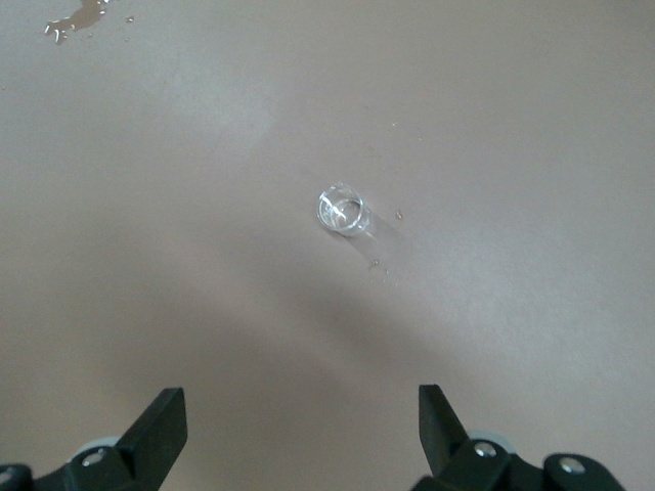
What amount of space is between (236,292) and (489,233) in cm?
30.0

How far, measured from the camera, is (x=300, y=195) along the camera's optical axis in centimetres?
47.9

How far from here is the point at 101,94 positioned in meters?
0.581

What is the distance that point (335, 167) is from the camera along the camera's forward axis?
0.472 m

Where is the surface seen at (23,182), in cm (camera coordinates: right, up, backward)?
(-47.2, 9.9, -60.3)

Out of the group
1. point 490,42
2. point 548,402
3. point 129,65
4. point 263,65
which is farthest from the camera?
point 129,65

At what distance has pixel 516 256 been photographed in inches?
16.10

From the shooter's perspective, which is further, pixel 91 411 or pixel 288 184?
pixel 91 411

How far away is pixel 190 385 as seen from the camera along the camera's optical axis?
0.490 m

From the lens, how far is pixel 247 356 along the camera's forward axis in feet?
1.557

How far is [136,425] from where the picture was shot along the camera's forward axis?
0.121m

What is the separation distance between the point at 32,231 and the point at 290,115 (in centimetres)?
43.0

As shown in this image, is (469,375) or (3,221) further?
(3,221)

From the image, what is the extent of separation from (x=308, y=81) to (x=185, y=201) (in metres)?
0.221

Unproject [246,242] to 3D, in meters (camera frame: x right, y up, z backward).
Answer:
(-0.104, 0.005, -0.492)

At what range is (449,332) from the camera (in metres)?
0.418

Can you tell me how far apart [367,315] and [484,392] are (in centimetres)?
14.2

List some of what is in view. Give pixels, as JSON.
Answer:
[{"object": "small clear glass", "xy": [342, 209]}]
